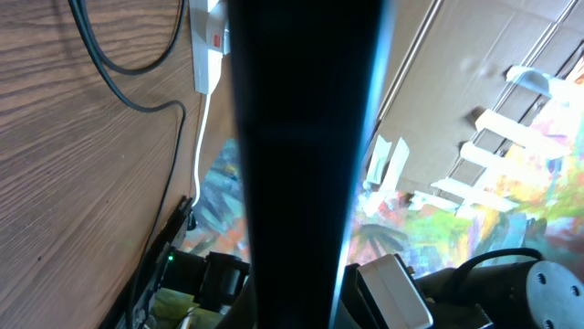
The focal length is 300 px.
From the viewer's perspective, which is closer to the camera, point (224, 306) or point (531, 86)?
point (224, 306)

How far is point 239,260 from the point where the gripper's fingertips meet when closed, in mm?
424

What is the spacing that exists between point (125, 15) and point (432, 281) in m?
0.340

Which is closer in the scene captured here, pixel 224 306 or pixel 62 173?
pixel 224 306

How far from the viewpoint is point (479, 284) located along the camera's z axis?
0.689ft

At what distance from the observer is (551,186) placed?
1001mm

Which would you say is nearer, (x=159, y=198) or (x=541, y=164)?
(x=159, y=198)

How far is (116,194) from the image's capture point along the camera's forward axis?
0.316 meters

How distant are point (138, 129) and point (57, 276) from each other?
0.510ft

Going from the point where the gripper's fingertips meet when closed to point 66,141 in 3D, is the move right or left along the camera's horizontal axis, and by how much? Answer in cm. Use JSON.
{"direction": "left", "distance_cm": 16.5}

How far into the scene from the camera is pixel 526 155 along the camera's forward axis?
94.8cm

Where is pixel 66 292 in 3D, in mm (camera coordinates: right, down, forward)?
(-212, 119, 274)

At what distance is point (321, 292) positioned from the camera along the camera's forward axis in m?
0.061

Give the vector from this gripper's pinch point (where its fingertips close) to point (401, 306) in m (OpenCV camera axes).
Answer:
(0.059, 0.042, 0.064)

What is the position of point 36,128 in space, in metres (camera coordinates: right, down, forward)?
(-0.162, -0.023, 0.185)

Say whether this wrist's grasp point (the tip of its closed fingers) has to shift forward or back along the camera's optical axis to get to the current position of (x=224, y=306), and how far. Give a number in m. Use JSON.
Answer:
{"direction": "back", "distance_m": 0.034}

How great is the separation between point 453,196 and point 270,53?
118.4 cm

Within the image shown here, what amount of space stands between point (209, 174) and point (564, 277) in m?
1.019

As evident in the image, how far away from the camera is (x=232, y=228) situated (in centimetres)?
122.8

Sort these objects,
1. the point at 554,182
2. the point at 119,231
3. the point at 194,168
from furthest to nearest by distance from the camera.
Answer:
the point at 554,182 → the point at 194,168 → the point at 119,231

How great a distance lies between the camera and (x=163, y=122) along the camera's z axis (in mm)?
385

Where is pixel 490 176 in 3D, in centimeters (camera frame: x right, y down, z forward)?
(67.4, 4.0, 100.4)

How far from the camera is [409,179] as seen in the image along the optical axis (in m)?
1.040

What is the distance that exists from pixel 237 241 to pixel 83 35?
45.78 inches

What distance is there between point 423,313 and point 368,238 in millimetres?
1108

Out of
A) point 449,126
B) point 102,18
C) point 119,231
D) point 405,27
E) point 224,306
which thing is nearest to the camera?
point 224,306

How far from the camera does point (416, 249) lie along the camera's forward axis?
1.231 m
